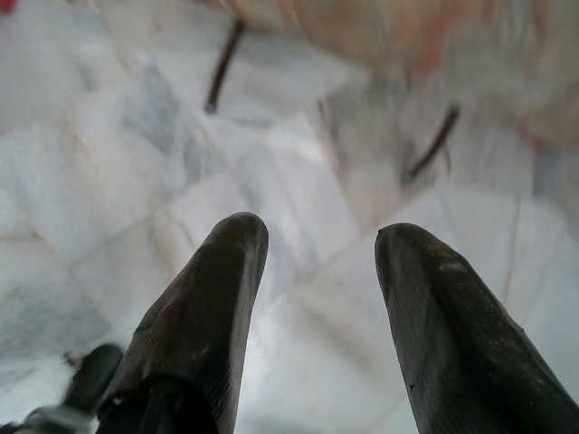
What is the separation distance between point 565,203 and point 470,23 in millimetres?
652

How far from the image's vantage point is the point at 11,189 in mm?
665

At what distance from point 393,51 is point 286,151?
323 millimetres

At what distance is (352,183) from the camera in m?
0.816

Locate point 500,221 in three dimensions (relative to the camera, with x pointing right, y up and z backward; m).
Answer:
(0.492, -0.018, -0.849)

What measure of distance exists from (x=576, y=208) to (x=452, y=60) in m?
0.630

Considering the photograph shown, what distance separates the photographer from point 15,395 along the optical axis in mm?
621

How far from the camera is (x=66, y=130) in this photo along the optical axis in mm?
700

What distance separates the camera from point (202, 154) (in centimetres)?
74.6

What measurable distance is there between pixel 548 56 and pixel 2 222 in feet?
2.947

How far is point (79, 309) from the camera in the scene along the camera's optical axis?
65.1 centimetres

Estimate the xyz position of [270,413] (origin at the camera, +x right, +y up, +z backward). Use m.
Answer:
(-0.037, -0.395, -0.724)

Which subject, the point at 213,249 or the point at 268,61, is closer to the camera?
the point at 213,249

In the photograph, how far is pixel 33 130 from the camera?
689 millimetres

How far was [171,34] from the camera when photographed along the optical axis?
785 millimetres

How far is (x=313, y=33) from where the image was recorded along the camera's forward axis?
21.22 inches

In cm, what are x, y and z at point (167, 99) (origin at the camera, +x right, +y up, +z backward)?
(-25.0, 23.7, -75.1)

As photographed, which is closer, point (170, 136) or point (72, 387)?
point (72, 387)

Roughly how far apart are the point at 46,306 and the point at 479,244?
88.6cm

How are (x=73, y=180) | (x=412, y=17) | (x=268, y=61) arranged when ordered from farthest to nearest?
(x=268, y=61), (x=73, y=180), (x=412, y=17)

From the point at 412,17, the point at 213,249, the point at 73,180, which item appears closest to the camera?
the point at 213,249

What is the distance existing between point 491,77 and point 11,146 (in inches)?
32.49

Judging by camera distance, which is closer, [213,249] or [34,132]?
[213,249]
